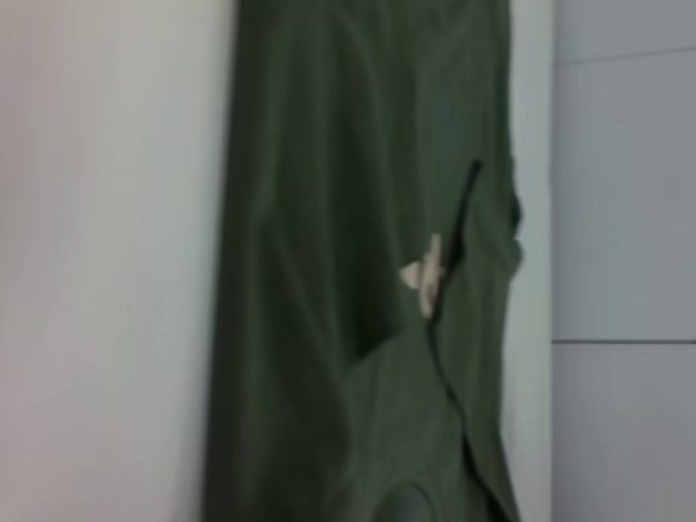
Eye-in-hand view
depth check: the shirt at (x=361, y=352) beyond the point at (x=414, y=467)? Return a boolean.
False

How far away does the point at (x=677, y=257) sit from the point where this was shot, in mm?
Roughly 953 mm.

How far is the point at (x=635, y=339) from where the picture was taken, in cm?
Looks like 94.0 cm.

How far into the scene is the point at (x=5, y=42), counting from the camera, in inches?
I'd say 6.1 in.

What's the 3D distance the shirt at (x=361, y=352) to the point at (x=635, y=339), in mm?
It comes to 724 mm.

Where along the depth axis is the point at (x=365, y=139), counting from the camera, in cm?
I'd say 30.3 cm.

